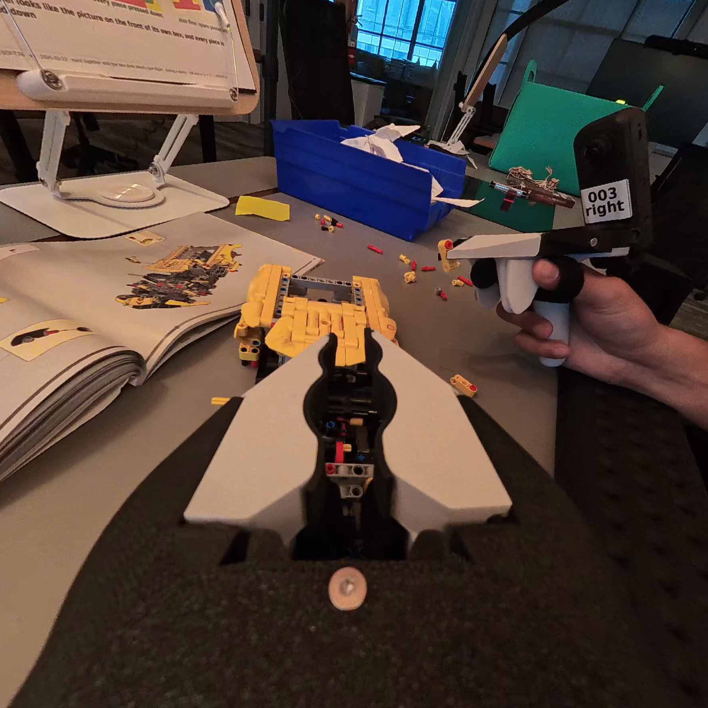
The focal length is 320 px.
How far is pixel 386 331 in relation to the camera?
0.247m

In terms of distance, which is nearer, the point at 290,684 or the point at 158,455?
the point at 290,684

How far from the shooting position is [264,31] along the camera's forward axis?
409.4 centimetres

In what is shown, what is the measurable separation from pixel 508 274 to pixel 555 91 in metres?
1.267

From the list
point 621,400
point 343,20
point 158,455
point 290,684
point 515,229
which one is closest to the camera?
point 290,684

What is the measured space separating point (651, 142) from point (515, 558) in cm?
692.0

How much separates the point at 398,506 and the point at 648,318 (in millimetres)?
299

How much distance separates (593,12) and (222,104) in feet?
24.746

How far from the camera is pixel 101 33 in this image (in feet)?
0.975

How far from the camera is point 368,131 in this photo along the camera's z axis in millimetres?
655

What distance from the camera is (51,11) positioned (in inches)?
10.62

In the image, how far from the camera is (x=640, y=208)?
0.259m

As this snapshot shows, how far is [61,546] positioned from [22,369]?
9.5 cm

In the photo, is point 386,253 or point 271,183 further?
point 271,183

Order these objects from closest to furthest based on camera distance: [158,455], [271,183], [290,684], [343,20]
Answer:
[290,684] → [158,455] → [271,183] → [343,20]

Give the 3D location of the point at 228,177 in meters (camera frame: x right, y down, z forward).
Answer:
(-0.226, -0.317, 0.595)

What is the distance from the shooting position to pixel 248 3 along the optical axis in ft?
12.592

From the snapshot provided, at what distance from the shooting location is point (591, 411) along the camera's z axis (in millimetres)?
264

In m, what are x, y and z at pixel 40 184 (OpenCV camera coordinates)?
(-0.400, -0.216, 0.421)

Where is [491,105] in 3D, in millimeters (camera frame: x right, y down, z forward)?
(1547, -2792, 3721)

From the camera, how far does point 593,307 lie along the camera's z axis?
262mm

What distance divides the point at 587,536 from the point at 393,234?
522 mm

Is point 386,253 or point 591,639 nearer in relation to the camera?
point 591,639
